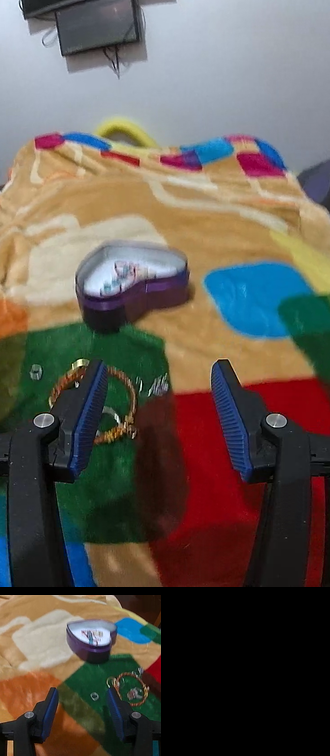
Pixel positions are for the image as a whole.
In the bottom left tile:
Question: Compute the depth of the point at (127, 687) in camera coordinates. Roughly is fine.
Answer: 19 cm

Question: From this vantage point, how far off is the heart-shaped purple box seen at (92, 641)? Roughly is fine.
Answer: 20 cm

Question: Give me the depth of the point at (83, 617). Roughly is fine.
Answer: 29 cm

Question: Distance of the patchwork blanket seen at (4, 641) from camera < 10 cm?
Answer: no

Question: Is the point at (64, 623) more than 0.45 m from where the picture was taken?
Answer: no

